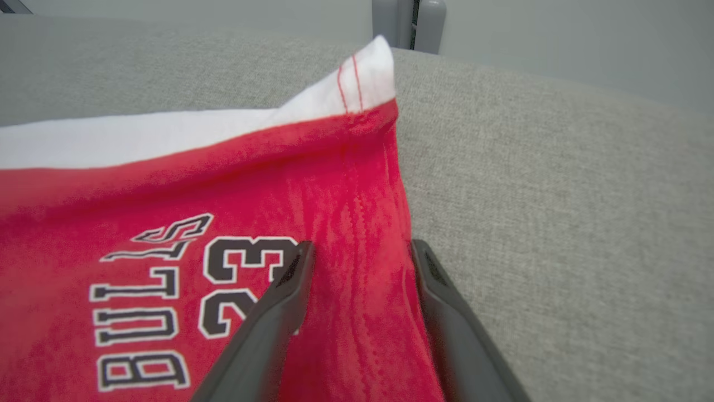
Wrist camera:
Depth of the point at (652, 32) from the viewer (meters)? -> Around 0.32 m
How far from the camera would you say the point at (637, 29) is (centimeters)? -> Around 32 cm
